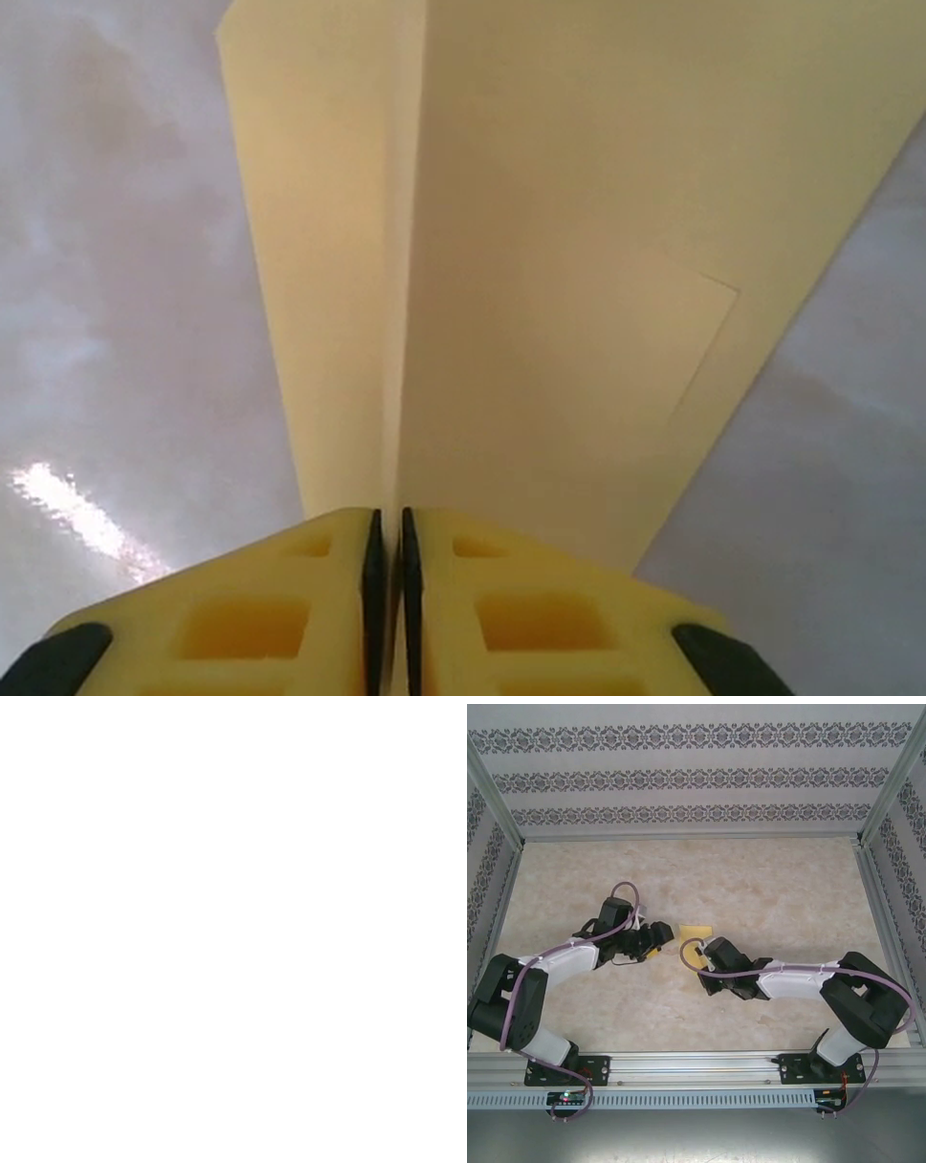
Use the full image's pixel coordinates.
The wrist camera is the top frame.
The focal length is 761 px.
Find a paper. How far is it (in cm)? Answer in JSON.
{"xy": [584, 174], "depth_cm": 10.6}
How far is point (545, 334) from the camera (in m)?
0.105
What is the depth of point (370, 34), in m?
0.119
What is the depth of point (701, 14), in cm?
10.6
